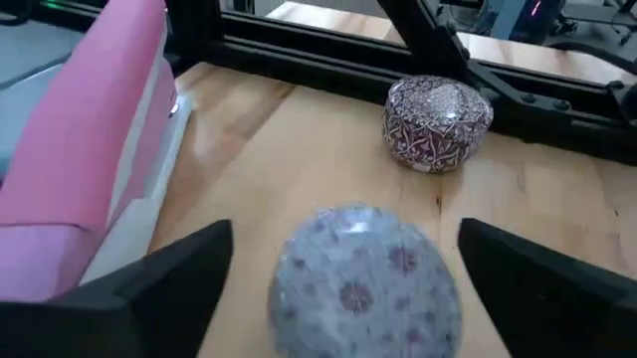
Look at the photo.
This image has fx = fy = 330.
The displacement from the fingertips to the round patterned tin at [363, 288] in the end-effector frame is 0.2 centimetres to the right, 0.4 centimetres down and 2.3 centimetres back.
